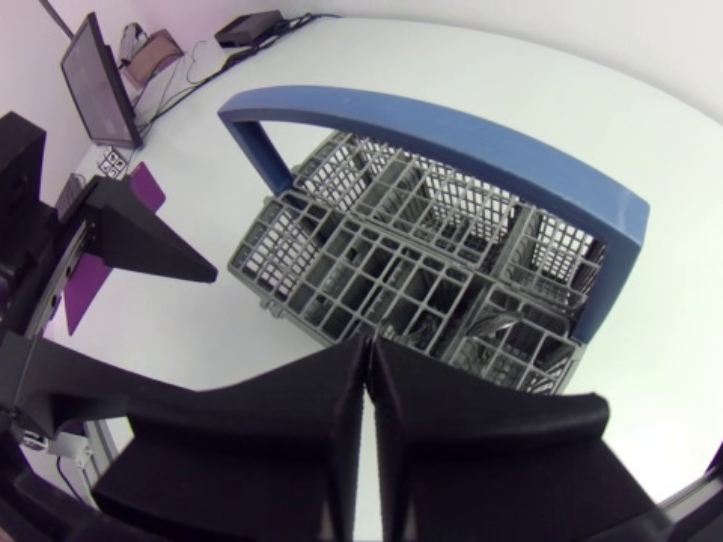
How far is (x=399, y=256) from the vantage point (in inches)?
7.47

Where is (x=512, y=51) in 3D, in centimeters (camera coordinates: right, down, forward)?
(23.5, -34.1, 41.7)

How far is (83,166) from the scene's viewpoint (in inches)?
35.70

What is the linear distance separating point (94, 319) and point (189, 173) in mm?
319

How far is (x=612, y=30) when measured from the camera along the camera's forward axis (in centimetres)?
30.2

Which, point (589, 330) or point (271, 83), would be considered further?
point (271, 83)

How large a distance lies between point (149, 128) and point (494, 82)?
2.783 ft

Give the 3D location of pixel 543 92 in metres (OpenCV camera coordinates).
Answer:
(0.240, -0.235, 0.364)

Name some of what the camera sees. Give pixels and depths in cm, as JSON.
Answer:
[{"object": "basket", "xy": [402, 258], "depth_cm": 18.9}]

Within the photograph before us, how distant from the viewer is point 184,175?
1.781ft

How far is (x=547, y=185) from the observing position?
7.8 centimetres

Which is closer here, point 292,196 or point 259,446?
point 259,446

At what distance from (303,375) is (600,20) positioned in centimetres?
57.3

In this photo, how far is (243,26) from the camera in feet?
2.406

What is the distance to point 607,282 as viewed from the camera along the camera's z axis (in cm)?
9.1

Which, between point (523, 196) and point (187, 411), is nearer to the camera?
point (187, 411)

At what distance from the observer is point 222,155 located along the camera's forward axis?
0.524 metres

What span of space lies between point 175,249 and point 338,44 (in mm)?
616
